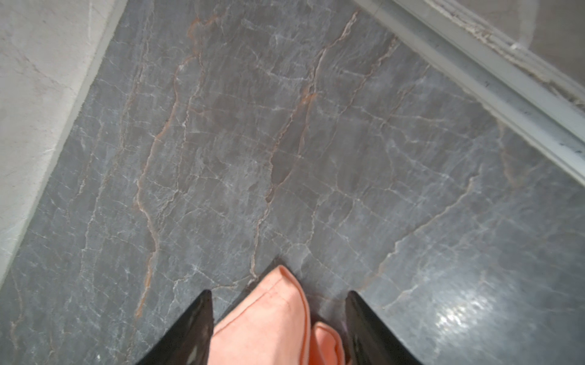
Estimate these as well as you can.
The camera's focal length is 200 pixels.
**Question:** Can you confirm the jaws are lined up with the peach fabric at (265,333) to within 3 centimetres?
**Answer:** nope

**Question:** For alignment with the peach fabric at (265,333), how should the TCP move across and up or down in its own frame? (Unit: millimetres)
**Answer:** 9 millimetres to the left, 71 millimetres down.

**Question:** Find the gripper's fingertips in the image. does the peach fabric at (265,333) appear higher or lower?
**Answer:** Lower.

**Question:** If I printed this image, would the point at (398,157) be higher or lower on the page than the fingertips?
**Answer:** Higher.

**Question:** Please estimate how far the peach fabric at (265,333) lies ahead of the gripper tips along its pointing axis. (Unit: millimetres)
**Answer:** About 25 millimetres.

